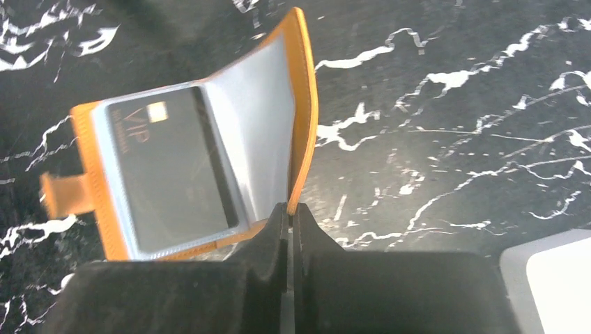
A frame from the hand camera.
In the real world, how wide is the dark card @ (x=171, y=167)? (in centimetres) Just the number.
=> 5.4
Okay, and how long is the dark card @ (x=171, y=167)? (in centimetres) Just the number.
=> 8.6
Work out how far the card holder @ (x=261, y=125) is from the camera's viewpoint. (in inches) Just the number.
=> 6.7
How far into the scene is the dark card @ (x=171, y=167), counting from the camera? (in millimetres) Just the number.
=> 171
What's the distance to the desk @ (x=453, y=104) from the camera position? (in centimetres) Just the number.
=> 20.4
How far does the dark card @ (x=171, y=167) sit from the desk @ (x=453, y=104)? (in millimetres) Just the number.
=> 186
